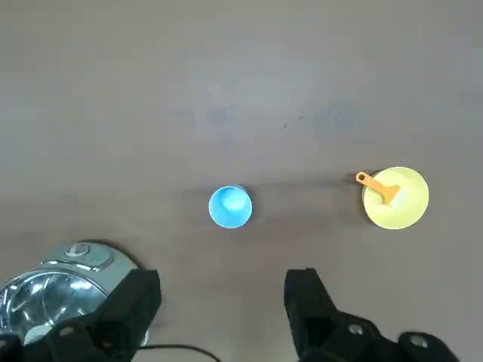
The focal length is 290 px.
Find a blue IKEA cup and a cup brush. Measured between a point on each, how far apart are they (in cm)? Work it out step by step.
Blue IKEA cup: pixel (229, 206), depth ≈ 59.3 cm
Cup brush: pixel (376, 186), depth ≈ 54.6 cm
Difference in the image plane ≈ 28.1 cm
Depth difference = 59.3 - 54.6 = 4.7 cm
Straight-line distance = √(difference in the image plane² + depth difference²) = √(28.1² + 4.7²) = 28.5 cm
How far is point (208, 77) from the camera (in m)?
0.561
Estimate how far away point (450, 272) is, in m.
0.603
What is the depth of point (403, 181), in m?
0.565
